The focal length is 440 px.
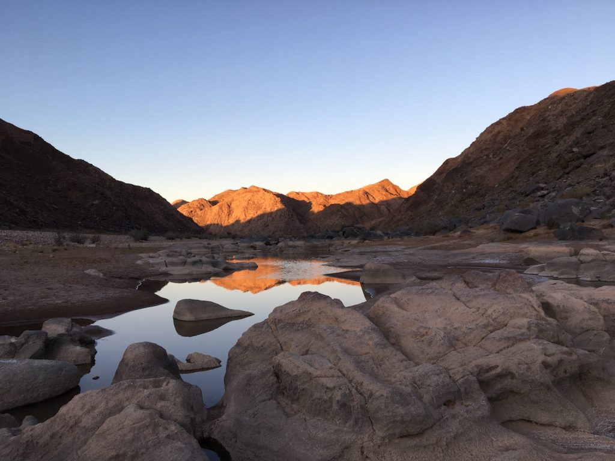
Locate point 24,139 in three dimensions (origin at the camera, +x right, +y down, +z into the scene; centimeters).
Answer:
(-3455, -1113, 5434)

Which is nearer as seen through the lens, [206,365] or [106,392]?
[106,392]

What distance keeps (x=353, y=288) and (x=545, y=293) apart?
7.79 metres

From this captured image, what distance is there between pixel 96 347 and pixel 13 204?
39921 millimetres

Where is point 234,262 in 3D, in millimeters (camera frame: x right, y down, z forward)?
(-3699, 1629, 22531)

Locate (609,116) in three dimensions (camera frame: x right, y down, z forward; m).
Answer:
(23.94, -9.07, 35.25)

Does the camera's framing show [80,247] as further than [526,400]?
Yes

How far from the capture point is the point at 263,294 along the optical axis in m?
12.9

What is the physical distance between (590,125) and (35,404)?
41.4m

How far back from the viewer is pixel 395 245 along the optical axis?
97.5ft

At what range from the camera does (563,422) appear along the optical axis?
154 inches

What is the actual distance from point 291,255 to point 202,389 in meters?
24.6

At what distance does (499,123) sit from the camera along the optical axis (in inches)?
2135

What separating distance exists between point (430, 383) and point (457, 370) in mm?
444

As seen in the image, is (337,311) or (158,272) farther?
(158,272)

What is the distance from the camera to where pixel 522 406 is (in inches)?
158

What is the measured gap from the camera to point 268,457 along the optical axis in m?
3.59

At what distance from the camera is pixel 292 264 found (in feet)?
74.6

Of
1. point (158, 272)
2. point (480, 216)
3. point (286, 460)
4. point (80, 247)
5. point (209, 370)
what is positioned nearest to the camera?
point (286, 460)

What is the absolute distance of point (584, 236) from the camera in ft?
60.3

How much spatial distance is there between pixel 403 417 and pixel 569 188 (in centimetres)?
3060

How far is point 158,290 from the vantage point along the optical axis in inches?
535

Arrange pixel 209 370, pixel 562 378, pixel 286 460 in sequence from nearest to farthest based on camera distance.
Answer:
1. pixel 286 460
2. pixel 562 378
3. pixel 209 370
